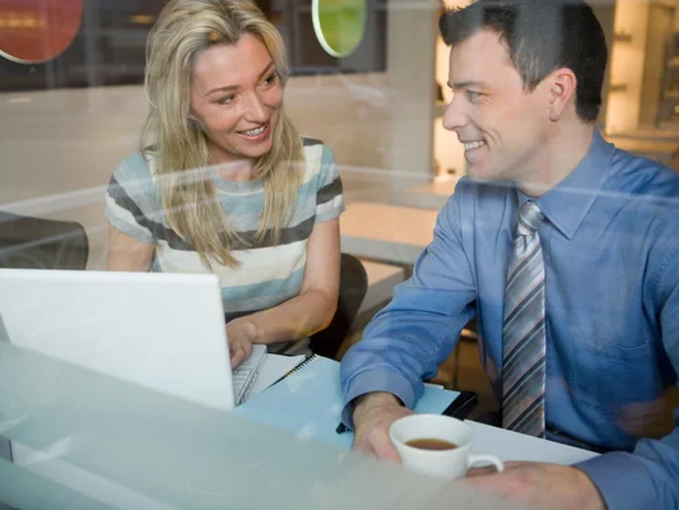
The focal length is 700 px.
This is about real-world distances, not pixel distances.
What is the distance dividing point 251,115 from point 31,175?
33.9 inches

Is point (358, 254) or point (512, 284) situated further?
point (358, 254)

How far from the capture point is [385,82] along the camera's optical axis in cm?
325

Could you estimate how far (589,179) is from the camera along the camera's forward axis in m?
1.00

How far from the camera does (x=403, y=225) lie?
2.34m

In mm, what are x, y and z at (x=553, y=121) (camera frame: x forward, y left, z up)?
(992, -302, 188)

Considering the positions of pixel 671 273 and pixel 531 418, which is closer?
pixel 671 273

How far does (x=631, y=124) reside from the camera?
102 centimetres

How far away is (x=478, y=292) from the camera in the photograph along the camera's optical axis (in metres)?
1.13

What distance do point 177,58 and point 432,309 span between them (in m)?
0.67

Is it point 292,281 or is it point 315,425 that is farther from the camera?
point 292,281

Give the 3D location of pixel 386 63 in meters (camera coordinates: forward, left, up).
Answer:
(3.15, -0.21, 0.86)

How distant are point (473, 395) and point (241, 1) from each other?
838mm

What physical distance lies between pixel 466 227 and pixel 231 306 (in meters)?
0.40

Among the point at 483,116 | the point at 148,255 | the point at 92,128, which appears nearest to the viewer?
the point at 483,116

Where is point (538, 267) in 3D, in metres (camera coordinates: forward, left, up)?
(1.03, -0.29, -0.02)

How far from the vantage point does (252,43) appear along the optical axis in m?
1.34

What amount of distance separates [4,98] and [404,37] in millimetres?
1585

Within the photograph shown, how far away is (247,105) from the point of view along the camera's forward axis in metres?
1.39

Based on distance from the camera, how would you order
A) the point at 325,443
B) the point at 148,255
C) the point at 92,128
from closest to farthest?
the point at 325,443 → the point at 148,255 → the point at 92,128

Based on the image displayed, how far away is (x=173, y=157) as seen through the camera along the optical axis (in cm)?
139

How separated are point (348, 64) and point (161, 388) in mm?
1958

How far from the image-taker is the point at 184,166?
4.55 ft
